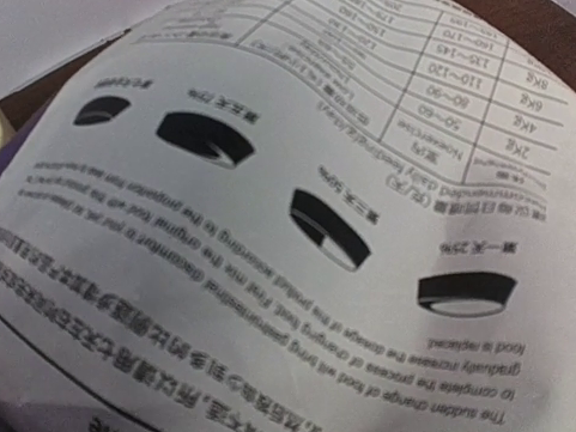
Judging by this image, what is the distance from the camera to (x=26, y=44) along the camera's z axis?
33.0 centimetres

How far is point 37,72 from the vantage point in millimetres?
359

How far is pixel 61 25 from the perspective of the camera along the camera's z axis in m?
0.340

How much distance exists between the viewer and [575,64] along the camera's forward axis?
12.40 inches

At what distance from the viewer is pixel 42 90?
32.5cm

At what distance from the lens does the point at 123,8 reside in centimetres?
36.8

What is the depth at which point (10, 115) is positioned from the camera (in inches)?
12.30

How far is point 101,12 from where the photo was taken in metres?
0.356

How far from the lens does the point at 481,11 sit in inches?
14.00
